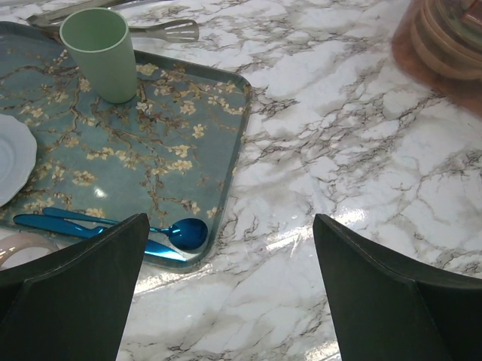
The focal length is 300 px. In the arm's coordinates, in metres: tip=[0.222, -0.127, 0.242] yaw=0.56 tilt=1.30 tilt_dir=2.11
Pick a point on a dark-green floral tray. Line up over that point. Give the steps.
Dark-green floral tray: at (156, 154)
Going straight down, the gripper lands at: (223, 278)
Gap right in the image ≈ -0.098 m
Gap up in the image ≈ 0.162 m
Image right, in the arm's axes = (cos(yaw), sin(yaw)) = (cos(0.56), sin(0.56)) = (0.847, 0.531)
Image up, in the arm's axes = (-sin(yaw), cos(yaw)) = (-0.531, 0.847)
Move = gap right × image right + gap up × image up = -0.098 × (0.847, 0.531) + 0.162 × (-0.531, 0.847) = (-0.169, 0.085) m
Target = tip + move = (0.222, -0.127) + (-0.169, 0.085) = (0.053, -0.042) m
Length of the move = √((-0.169)² + 0.085²) = 0.189 m
Already lined up (within 0.02 m)? 0.189 ≥ 0.02, so no
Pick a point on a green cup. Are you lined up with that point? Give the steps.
Green cup: at (94, 34)
Going straight down, the gripper lands at: (223, 278)
Gap right in the image ≈ -0.177 m
Gap up in the image ≈ 0.290 m
Image right, in the arm's axes = (cos(yaw), sin(yaw)) = (cos(0.56), sin(0.56)) = (0.847, 0.531)
Image up, in the arm's axes = (-sin(yaw), cos(yaw)) = (-0.531, 0.847)
Move = gap right × image right + gap up × image up = -0.177 × (0.847, 0.531) + 0.290 × (-0.531, 0.847) = (-0.304, 0.152) m
Target = tip + move = (0.222, -0.127) + (-0.304, 0.152) = (-0.082, 0.025) m
Length of the move = √((-0.304)² + 0.152²) = 0.340 m
Lined up (within 0.02 m)? 0.340 ≥ 0.02, so no
